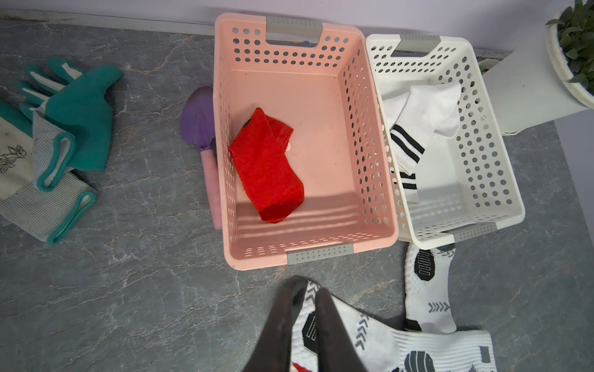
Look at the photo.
If the end effector should aim straight at the purple trowel seen at x=199, y=121, what in-plane move is needed in centimeters? Leave out the unit. Positive means right and down. Answer: -14.2, -2.7
sideways offset the plain red sock seen at x=267, y=167 vs gripper
Measure in centimeters. Leave out the unit. Positive means right. Answer: -4.5
How far in front of the tool tip does the purple trowel seen at x=199, y=121 sit along the gripper's pointing direction, ignoring sideways offset in centimeters? Leave out the unit. Answer: 23.8
